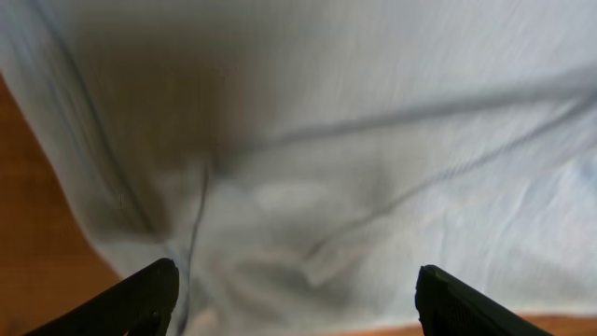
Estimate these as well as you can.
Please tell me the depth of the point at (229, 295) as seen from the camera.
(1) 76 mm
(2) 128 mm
2
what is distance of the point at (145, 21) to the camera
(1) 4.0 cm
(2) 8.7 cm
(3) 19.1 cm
2
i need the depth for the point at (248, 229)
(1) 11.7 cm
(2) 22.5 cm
1
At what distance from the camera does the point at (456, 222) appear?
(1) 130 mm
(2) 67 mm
1
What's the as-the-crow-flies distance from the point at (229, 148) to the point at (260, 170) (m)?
0.013 m.
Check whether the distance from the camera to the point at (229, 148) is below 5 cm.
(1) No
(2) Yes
1
